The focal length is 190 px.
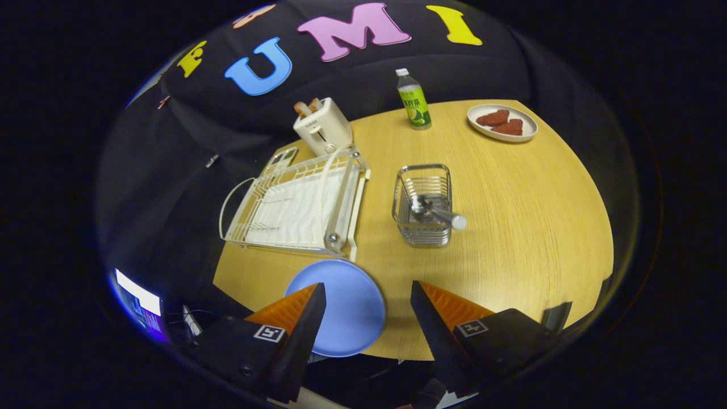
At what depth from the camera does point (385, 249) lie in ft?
1.01

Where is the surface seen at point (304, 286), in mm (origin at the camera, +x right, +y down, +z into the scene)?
(-116, 155, 301)

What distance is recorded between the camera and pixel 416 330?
20.2 centimetres

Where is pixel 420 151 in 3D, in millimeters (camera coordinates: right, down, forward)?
(126, -169, 418)

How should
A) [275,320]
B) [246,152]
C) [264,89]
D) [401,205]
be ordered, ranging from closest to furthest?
1. [275,320]
2. [401,205]
3. [264,89]
4. [246,152]

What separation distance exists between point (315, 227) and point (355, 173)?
168mm

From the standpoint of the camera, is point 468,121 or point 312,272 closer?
point 312,272

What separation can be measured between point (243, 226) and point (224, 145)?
29.19 inches

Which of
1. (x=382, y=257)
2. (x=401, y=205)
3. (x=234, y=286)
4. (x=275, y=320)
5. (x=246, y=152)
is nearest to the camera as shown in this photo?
(x=275, y=320)

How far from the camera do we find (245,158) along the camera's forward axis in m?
0.91

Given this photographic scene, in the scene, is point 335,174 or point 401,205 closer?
point 401,205

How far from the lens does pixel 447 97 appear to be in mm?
550

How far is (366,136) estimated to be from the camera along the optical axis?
21.65 inches

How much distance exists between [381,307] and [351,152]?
0.34m

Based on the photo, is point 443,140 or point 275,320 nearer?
point 275,320

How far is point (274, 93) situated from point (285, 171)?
486mm

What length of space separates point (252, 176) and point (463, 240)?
1162 mm

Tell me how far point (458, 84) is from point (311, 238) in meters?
0.79

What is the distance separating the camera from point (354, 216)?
356mm

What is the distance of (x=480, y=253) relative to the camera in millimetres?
230

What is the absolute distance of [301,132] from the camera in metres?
0.45

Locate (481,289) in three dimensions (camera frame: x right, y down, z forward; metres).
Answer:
(0.153, 0.121, 0.197)

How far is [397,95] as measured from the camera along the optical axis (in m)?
0.58
